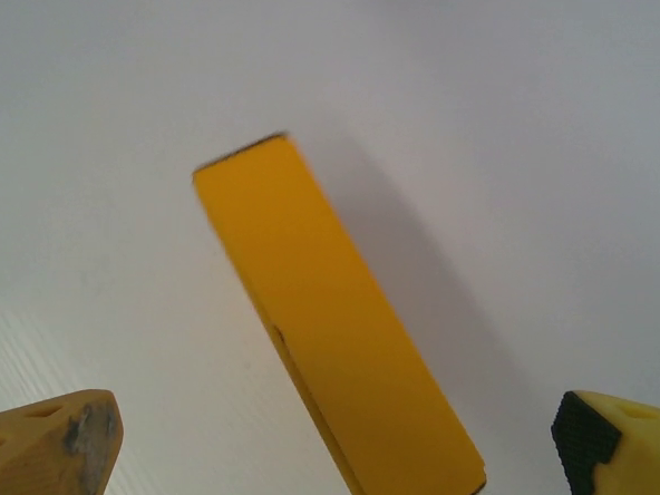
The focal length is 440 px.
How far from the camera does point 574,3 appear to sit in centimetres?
33.9

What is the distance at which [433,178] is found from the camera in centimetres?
29.0

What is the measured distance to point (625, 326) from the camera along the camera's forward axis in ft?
0.901

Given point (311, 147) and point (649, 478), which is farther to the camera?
point (311, 147)

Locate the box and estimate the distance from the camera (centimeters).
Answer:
[332, 330], 15.2 centimeters

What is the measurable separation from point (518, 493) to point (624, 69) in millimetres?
311

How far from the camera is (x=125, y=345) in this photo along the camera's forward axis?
245mm

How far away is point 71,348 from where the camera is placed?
0.795 ft

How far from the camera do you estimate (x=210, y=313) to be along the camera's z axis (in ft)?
0.834

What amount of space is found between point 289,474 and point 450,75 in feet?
0.922

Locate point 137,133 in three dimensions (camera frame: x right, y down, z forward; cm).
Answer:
(-12.3, -7.3, 27.8)

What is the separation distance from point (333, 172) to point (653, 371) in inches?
9.41

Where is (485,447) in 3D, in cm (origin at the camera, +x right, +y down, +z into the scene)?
(9.0, 11.6, 24.8)

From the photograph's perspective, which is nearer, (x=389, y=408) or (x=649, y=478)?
(x=649, y=478)

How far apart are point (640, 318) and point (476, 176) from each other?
0.140 meters

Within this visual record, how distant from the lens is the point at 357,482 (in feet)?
0.462

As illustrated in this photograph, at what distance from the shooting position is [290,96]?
0.969 feet

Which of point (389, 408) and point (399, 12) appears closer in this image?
point (389, 408)
